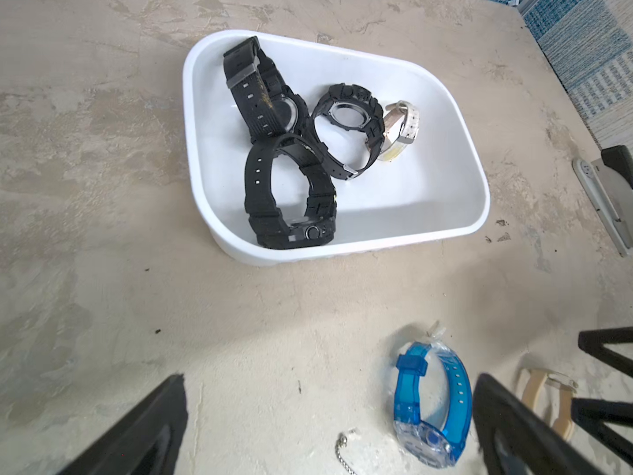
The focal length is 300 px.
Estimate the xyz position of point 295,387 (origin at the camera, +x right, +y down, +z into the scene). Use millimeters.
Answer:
(-14, 97, 214)

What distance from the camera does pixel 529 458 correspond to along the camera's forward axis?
7.4 centimetres

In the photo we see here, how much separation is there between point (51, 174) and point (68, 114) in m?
0.046

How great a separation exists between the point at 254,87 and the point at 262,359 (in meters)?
0.170

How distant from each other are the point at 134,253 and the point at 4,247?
6.6cm

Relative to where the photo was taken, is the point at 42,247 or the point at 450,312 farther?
the point at 450,312

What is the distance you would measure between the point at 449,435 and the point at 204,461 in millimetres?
173

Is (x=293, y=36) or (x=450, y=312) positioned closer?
(x=450, y=312)

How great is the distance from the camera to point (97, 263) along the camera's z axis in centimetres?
19.6

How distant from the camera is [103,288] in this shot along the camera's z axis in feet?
0.635

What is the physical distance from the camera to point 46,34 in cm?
22.7

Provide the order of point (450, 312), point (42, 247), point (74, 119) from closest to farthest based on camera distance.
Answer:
1. point (42, 247)
2. point (74, 119)
3. point (450, 312)

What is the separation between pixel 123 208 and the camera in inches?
8.27

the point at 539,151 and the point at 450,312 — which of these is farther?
the point at 539,151

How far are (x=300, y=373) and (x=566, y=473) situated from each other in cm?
17.2

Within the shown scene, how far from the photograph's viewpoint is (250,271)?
226 mm

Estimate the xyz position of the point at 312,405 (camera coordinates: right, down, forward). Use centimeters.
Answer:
(-0.2, 10.9, 21.4)

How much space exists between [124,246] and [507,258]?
14.44 inches

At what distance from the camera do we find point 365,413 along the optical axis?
0.736ft

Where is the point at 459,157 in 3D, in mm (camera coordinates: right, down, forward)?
(143, -75, 282)

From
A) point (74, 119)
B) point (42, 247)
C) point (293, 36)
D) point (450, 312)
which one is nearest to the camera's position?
point (42, 247)

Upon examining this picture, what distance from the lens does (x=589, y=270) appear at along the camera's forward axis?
1.235ft

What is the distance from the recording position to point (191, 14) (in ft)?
0.920
